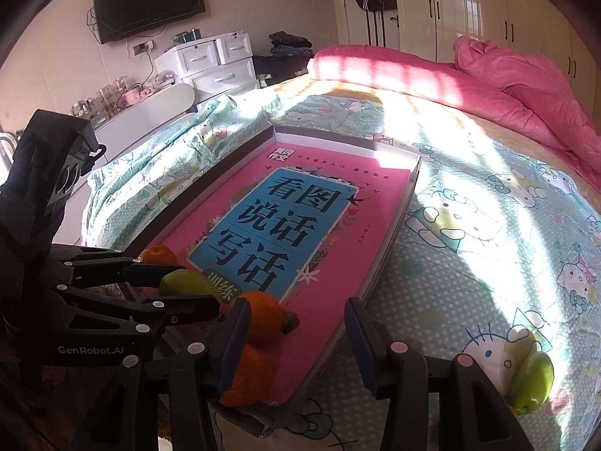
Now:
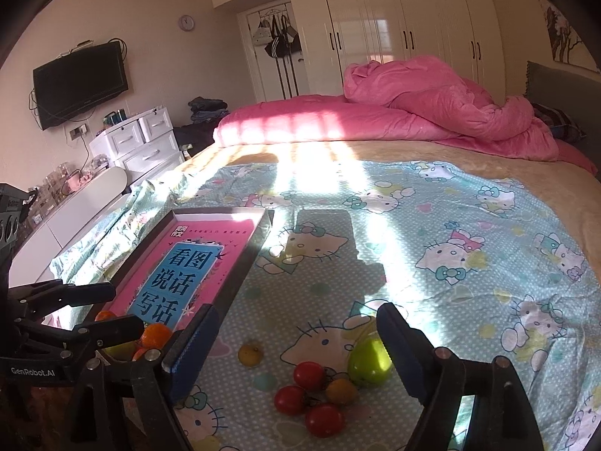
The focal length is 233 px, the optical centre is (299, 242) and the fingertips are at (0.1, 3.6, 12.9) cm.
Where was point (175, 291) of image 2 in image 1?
[282, 237]
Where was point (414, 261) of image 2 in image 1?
[555, 275]
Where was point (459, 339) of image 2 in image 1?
[577, 373]
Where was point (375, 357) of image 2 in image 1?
[546, 385]
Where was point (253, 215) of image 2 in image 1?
[401, 158]
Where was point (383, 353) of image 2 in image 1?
[550, 382]
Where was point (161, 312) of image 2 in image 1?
[255, 268]
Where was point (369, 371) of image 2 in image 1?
[535, 399]
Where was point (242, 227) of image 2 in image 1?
[383, 170]
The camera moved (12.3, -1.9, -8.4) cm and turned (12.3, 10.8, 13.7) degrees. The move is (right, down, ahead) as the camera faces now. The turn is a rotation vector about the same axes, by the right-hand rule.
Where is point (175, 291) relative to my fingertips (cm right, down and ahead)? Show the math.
Same point in image 1: (282, 237)
Lens distortion: too large to triangulate
Depth by eye ≈ 28.5 cm
Right of the camera ≈ -17.3 cm
Down from the camera ≈ 6.7 cm
Offset = (right, down, depth) − fingertips = (-17.3, 6.7, 28.5) − (0.1, 3.6, 12.9) = (-17.4, 3.1, 15.6) cm
Between the fingers? no
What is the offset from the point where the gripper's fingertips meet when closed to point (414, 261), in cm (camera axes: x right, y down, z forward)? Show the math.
Same point in image 1: (555, 275)
Lens distortion: too large to triangulate
Depth by eye ≈ 26.6 cm
Right of the camera ≈ 14.4 cm
Down from the camera ≈ 2.3 cm
Offset = (right, down, depth) − fingertips = (14.4, 2.3, 26.6) − (0.1, 3.6, 12.9) = (14.3, -1.3, 13.7) cm
Between the fingers? no
